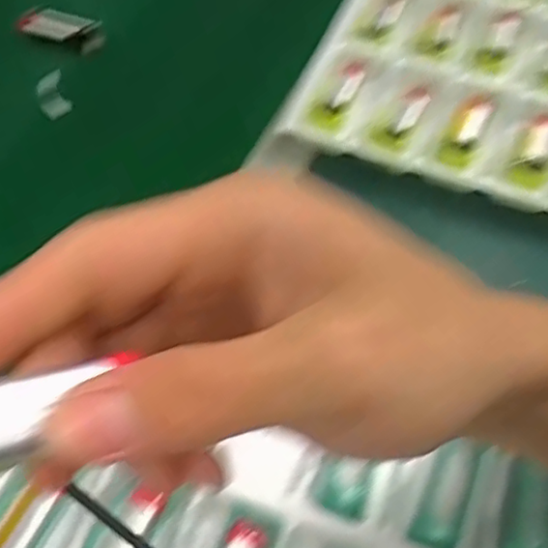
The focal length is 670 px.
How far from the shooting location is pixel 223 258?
0.485 ft

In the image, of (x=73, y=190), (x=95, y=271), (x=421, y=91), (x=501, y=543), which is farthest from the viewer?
(x=73, y=190)

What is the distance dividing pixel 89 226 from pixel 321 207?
0.167ft

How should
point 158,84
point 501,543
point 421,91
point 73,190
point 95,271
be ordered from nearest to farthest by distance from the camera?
1. point 95,271
2. point 501,543
3. point 421,91
4. point 158,84
5. point 73,190

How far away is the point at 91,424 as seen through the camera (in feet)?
0.429

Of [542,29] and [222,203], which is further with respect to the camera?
[542,29]

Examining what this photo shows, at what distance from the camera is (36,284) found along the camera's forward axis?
0.145 metres

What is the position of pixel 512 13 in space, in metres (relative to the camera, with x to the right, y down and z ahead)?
(0.192, -0.207, 0.569)

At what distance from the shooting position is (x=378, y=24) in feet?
1.877

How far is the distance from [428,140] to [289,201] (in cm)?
37.6

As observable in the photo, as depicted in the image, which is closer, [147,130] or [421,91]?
[421,91]

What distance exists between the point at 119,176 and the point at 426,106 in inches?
11.06

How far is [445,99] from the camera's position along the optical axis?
523 millimetres

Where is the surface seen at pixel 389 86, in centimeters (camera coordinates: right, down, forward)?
(8.8, -14.1, 53.4)

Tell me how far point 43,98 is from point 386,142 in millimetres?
271

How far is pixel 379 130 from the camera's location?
504 millimetres

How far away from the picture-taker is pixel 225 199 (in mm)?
151

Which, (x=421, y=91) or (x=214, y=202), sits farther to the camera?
(x=421, y=91)

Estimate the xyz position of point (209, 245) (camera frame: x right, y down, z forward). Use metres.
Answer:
(-0.014, -0.006, 0.148)

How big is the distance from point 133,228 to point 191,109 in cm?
45.5

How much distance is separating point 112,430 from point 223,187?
59mm

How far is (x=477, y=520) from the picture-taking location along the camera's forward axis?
32.5 centimetres

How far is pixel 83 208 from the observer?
0.647m
